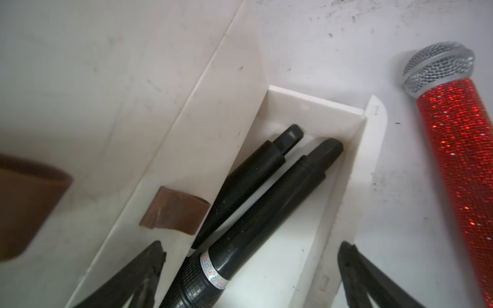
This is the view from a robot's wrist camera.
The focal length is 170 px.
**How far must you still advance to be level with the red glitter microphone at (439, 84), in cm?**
Approximately 11.1 centimeters

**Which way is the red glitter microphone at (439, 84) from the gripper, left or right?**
Right

